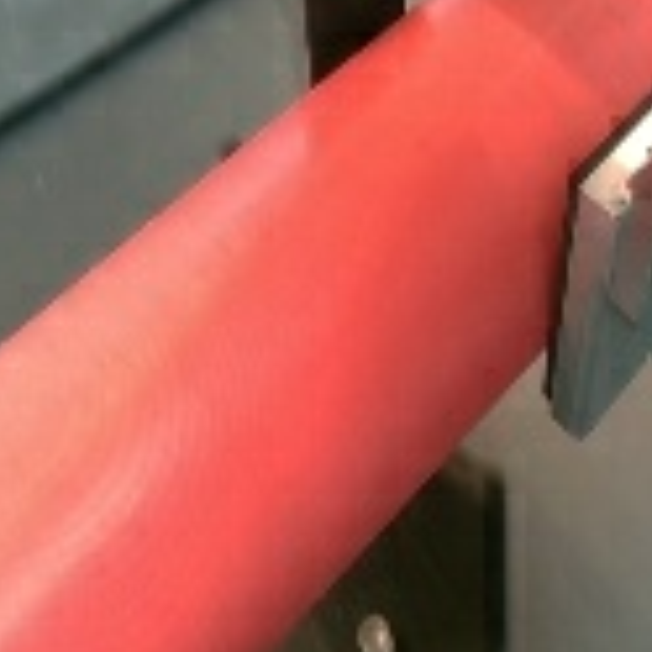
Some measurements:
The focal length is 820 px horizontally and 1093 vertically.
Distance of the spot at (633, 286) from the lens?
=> about 0.118 m
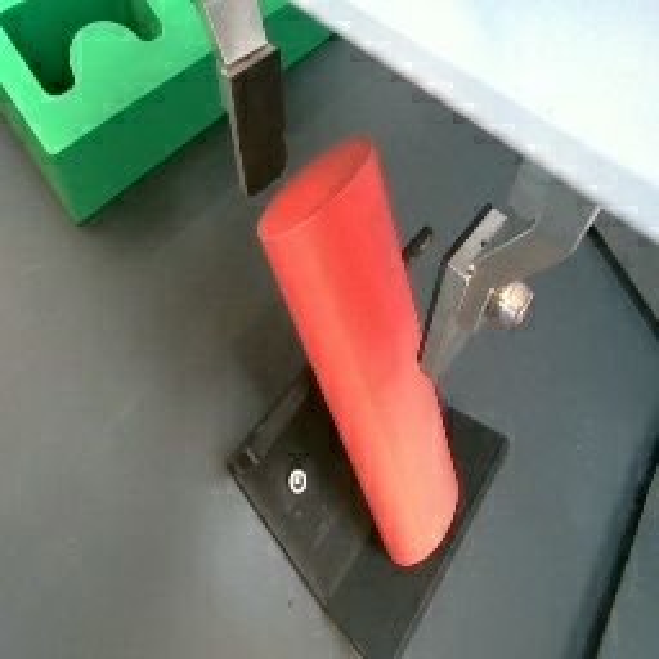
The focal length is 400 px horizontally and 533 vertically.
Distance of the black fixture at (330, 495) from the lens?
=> about 0.222 m
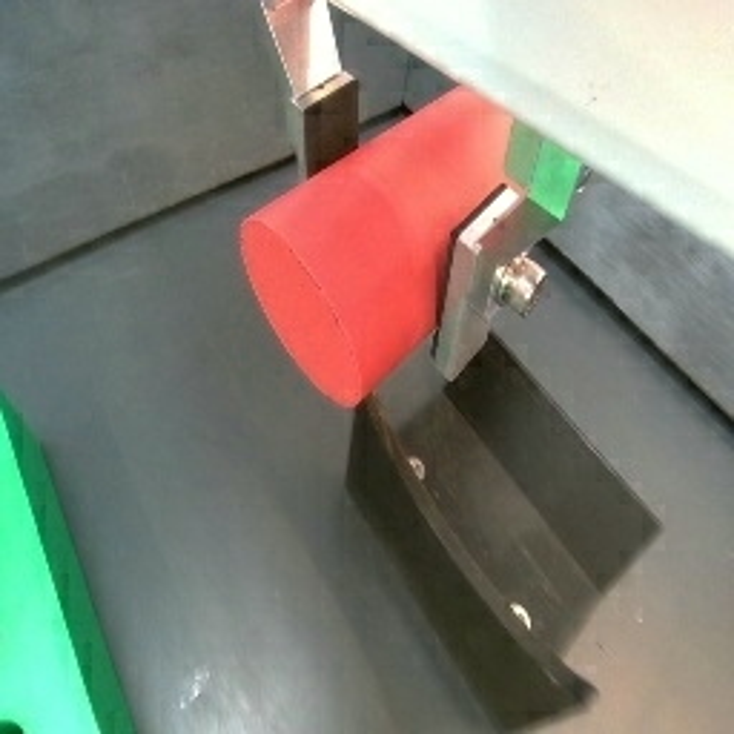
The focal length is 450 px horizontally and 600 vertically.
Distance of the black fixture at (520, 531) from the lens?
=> about 0.242 m
